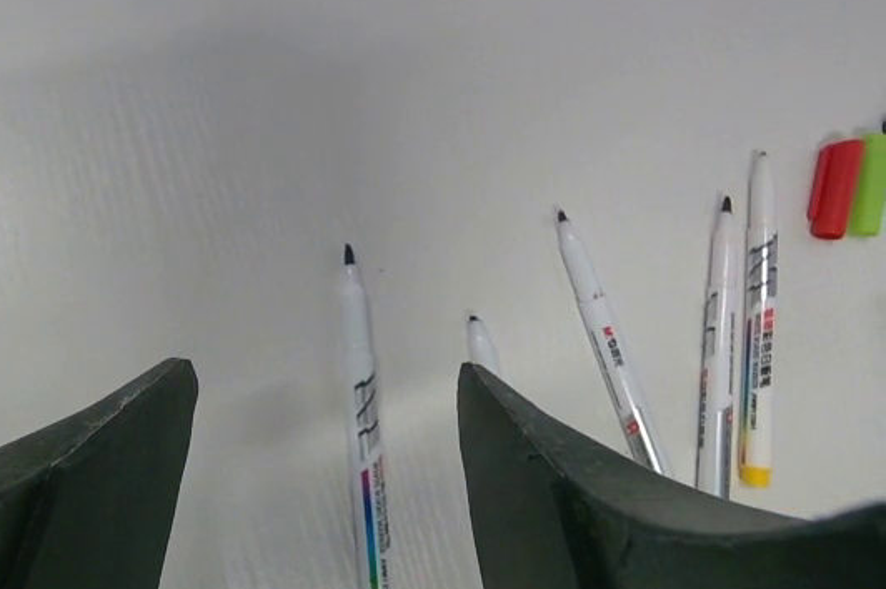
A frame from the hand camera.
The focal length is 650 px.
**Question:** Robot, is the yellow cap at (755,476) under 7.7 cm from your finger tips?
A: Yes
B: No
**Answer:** B

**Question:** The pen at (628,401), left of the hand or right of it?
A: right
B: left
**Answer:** A

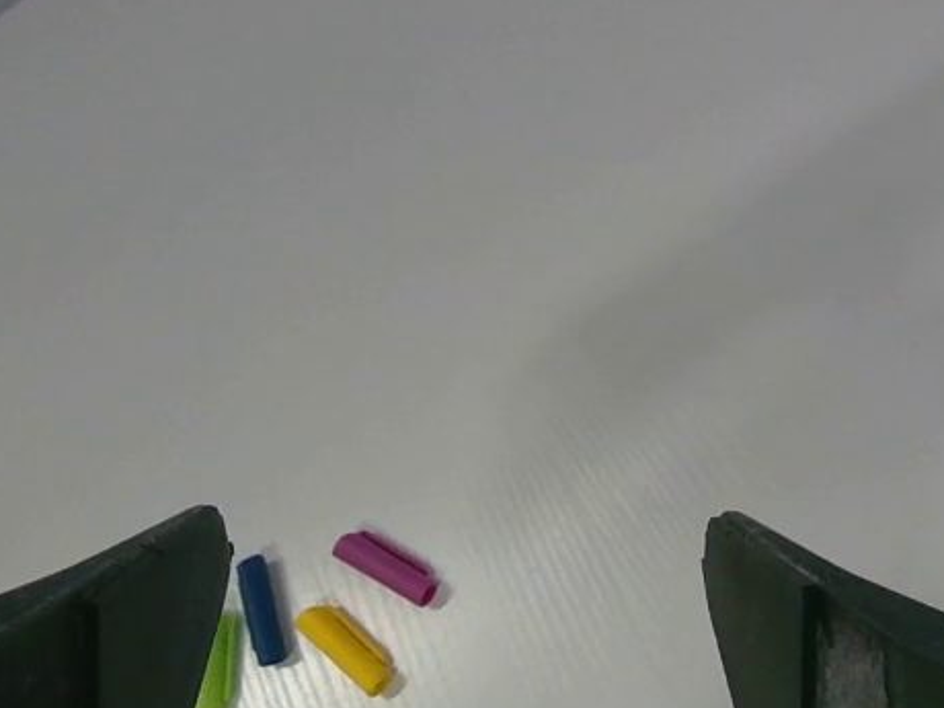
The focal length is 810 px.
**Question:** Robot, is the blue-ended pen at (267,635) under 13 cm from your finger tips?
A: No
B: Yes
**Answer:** A

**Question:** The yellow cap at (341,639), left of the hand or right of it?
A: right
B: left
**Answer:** B

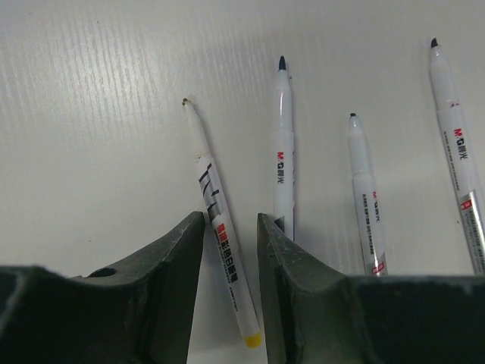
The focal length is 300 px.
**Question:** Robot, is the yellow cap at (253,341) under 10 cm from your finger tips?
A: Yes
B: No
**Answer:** A

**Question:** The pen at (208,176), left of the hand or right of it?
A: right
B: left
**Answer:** B

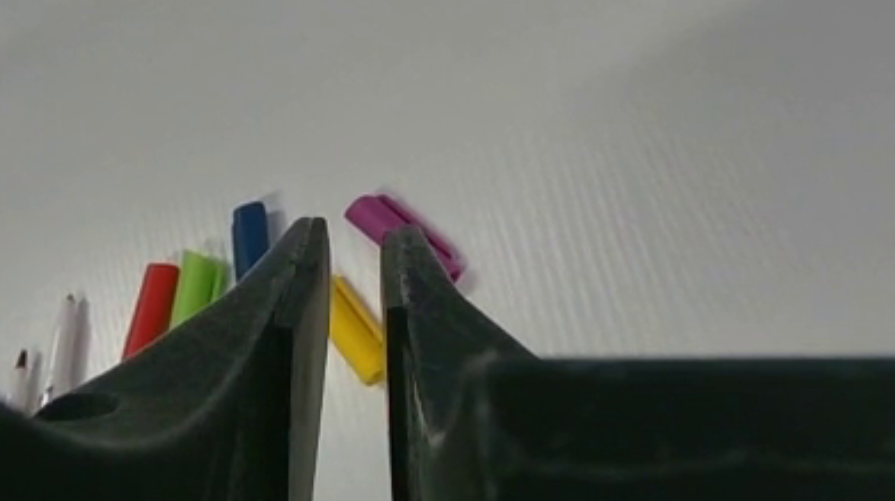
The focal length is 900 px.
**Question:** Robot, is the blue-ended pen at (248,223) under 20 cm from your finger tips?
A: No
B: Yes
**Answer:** B

